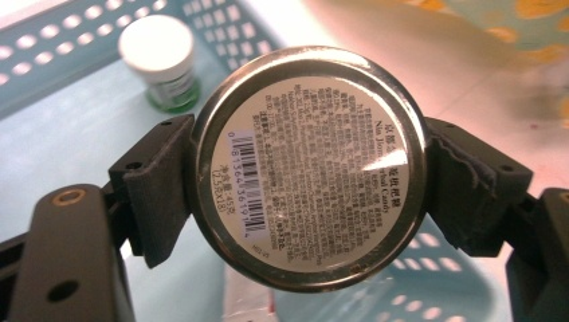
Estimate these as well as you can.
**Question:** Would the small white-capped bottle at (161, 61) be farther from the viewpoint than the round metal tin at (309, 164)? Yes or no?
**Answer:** Yes

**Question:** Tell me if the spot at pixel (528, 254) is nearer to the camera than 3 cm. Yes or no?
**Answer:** No

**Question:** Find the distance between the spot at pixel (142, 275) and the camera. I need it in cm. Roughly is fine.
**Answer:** 18 cm

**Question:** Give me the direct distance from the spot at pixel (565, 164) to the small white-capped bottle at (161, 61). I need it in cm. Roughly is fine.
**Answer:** 33 cm

